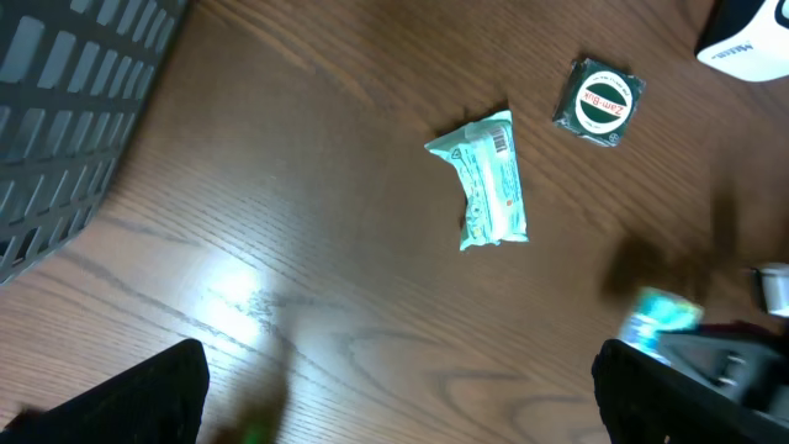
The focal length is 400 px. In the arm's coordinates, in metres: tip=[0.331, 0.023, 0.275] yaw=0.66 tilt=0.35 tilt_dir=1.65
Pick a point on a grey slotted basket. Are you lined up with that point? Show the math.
Grey slotted basket: at (83, 47)
Where the gripper would land: (335, 208)
Error right in the picture ≈ -0.131 m
Error up in the picture ≈ 0.100 m
Picture right, in the arm's axes = (cos(yaw), sin(yaw)) = (cos(0.66), sin(0.66)) = (0.790, 0.613)
Picture up, in the arm's axes = (-sin(yaw), cos(yaw)) = (-0.613, 0.790)
Move = error right * picture right + error up * picture up = -0.131 * (0.790, 0.613) + 0.100 * (-0.613, 0.790) = (-0.165, -0.001) m
Target = tip + move = (0.331, 0.023) + (-0.165, -0.001) = (0.166, 0.022) m
Length of the move = sqrt((-0.165)^2 + (-0.001)^2) = 0.165 m
Lined up (within 0.02 m)? 0.165 >= 0.02, so no
